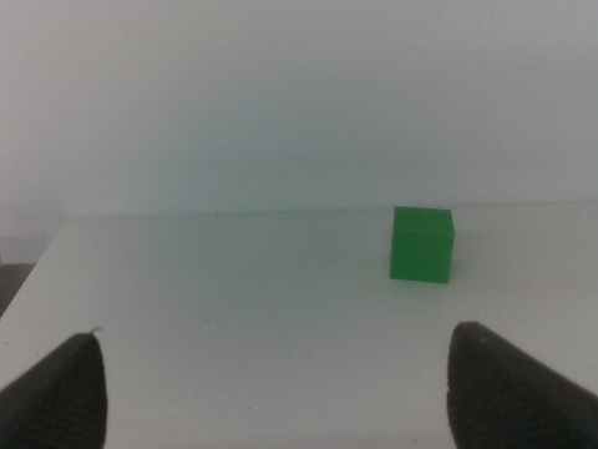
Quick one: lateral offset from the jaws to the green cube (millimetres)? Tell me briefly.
142 mm right, roughly.
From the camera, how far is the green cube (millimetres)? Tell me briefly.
Looks like 498 mm.
